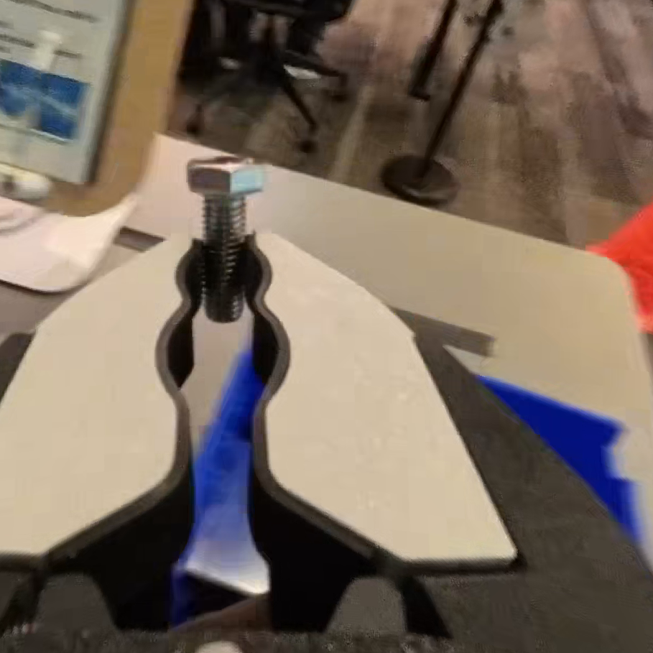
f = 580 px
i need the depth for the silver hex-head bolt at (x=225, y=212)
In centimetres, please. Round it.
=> 12cm
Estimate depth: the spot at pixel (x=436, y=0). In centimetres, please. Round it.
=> 309cm
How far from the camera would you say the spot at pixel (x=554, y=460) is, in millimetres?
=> 82mm
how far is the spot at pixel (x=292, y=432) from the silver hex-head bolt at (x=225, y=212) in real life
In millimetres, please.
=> 57mm
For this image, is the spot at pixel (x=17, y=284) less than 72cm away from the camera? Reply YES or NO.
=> YES
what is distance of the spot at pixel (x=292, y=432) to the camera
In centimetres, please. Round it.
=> 8cm
